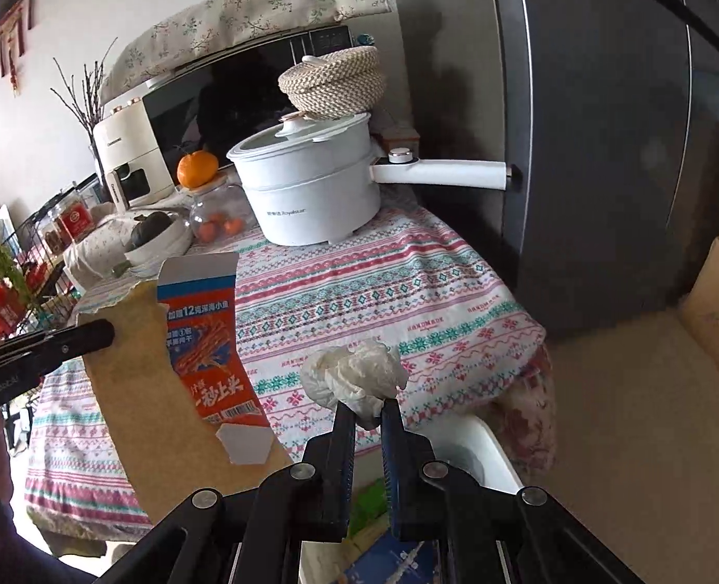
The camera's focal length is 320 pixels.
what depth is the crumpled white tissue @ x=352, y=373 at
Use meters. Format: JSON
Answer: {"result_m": 0.127}
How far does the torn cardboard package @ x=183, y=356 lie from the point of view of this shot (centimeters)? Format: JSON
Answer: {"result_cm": 19.0}
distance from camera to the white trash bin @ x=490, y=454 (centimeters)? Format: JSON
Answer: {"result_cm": 27.3}
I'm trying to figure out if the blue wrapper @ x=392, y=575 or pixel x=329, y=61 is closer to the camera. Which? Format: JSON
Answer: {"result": "blue wrapper @ x=392, y=575"}
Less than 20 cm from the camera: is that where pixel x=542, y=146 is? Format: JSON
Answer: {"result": false}
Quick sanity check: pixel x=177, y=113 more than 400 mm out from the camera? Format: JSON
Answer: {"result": true}
